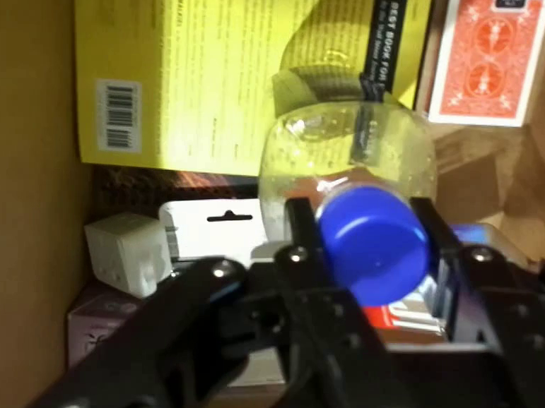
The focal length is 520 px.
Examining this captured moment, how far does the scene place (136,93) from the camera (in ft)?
1.045

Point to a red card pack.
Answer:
(489, 51)

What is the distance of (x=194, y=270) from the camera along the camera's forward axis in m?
0.121

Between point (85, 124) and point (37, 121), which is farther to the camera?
point (85, 124)

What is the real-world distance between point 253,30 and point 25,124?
0.138 meters

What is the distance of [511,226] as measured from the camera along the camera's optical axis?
388mm

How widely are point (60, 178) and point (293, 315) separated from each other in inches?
9.75

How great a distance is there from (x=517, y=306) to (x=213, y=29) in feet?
0.831

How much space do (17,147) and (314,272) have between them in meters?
0.191

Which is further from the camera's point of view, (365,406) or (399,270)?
(399,270)

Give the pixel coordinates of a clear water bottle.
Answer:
[377,244]

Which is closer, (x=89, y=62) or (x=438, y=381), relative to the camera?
(x=438, y=381)

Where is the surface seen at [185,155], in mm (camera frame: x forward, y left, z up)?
(335, 57, 32)

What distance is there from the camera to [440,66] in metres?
0.340

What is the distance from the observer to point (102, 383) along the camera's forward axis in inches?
3.39

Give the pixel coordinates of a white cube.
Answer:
[129,252]

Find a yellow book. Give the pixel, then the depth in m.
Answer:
[239,51], 0.311 m

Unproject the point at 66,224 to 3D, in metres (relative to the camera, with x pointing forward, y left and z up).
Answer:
(0.333, 0.133, -0.013)

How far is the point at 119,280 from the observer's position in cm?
35.6

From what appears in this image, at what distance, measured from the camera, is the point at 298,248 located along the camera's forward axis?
13.0 centimetres

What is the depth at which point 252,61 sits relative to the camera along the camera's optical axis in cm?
31.3
